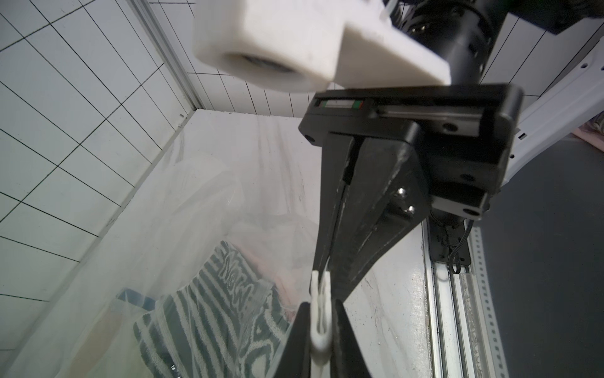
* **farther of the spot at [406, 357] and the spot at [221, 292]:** The spot at [221, 292].
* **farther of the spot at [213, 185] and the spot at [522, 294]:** The spot at [213, 185].
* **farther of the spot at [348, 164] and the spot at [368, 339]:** The spot at [368, 339].
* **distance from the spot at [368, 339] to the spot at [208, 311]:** 282 mm.
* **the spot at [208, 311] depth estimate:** 380 mm.
